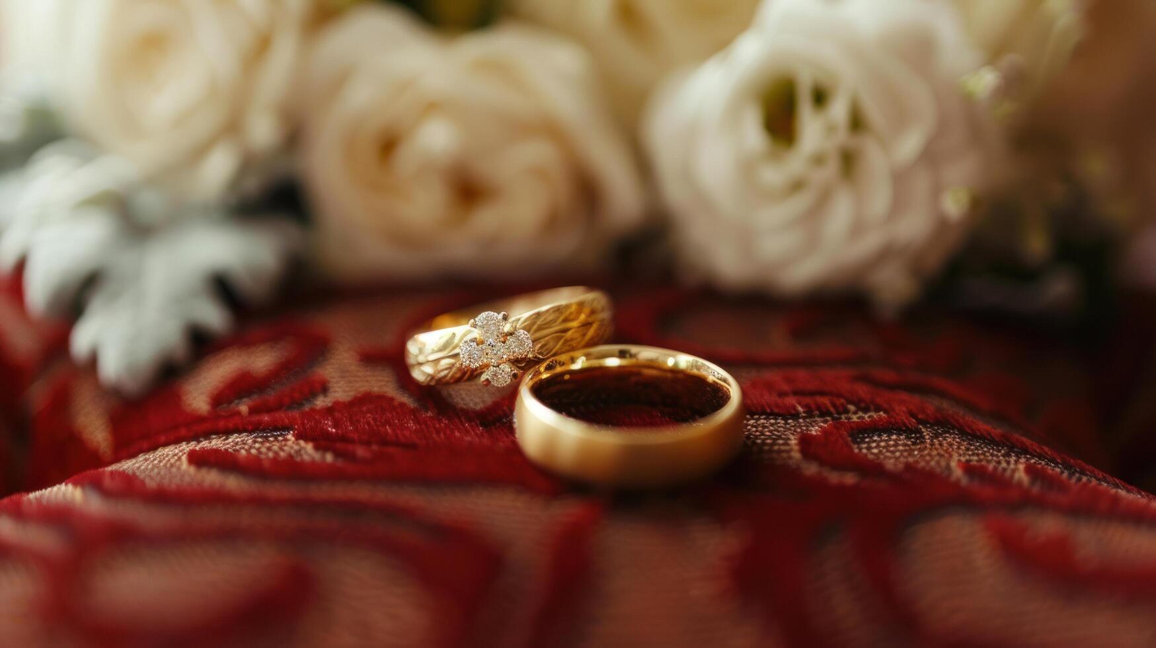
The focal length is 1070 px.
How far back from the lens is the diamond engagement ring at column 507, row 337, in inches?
The diamond engagement ring at column 507, row 337 sits about 4.5 inches away.
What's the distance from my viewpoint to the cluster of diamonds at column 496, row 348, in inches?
The depth is 4.5 inches.
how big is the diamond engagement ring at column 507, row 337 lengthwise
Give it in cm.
It measures roughly 2.3 centimetres.
